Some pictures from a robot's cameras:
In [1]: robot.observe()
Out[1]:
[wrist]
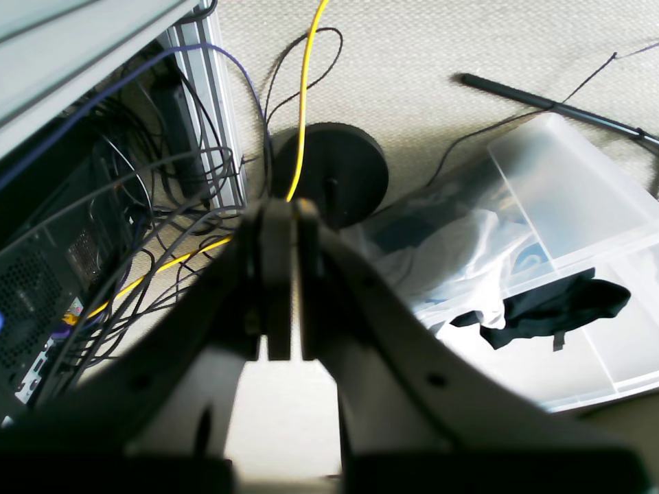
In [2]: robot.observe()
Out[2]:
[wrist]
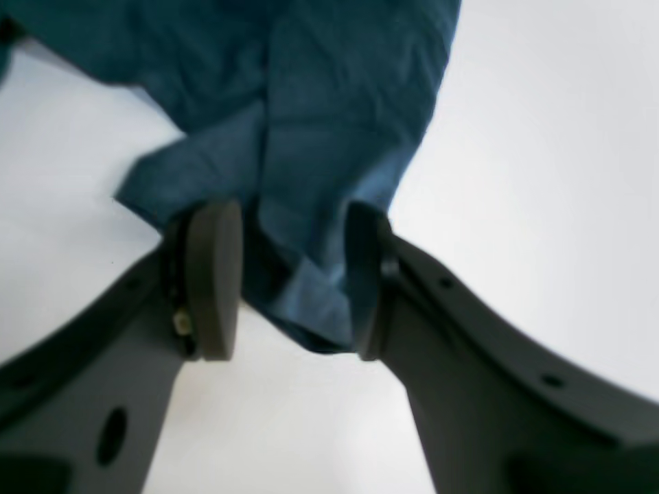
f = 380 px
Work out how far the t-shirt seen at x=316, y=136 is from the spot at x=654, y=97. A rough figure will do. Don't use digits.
Twenty-three centimetres.
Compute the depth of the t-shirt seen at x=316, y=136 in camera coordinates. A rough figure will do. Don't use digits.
Twenty centimetres.
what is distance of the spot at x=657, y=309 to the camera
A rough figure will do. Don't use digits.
Twenty-three centimetres.
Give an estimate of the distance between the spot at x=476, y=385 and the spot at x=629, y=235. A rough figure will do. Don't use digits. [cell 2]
Twenty-three centimetres.
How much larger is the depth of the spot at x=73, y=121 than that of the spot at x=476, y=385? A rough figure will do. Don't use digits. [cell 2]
Ten centimetres.
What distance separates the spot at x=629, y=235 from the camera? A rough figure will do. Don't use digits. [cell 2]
Twenty-four centimetres.
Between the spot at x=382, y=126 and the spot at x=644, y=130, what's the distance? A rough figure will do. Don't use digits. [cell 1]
Forty-four centimetres.
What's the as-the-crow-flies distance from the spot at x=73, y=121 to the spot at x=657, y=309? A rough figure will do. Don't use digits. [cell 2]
Thirty-three centimetres.
